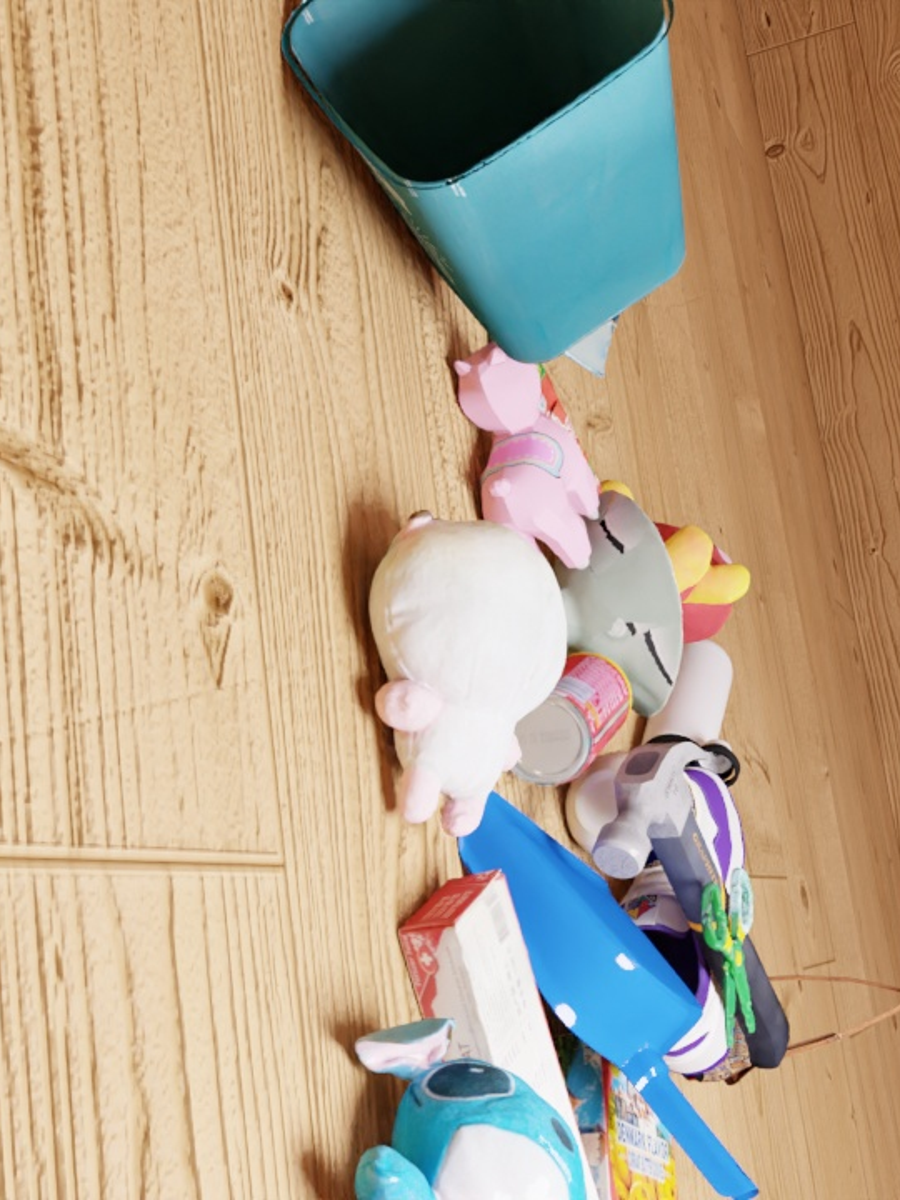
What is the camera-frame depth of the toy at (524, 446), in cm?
108.8
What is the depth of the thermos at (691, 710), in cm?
138.1
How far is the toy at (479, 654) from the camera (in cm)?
86.2
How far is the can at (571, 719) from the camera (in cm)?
106.1
